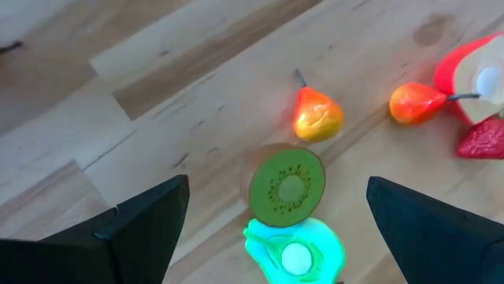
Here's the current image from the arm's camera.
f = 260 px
How far does the orange pear at [318, 115] sit to either side of the jaws in m?
right 0.029 m
Tell the distance of the fingers tips to the strawberry at [484, 139]. [m]
about 0.178 m
Compute the up-down displacement of the orange pear at [318, 115] from the gripper's pointing axis in the tool frame. [m]
up 0.018 m
Would the hand remain short of the orange pear at [318, 115] following a 0.03 m forward move along its axis? (yes/no)
yes
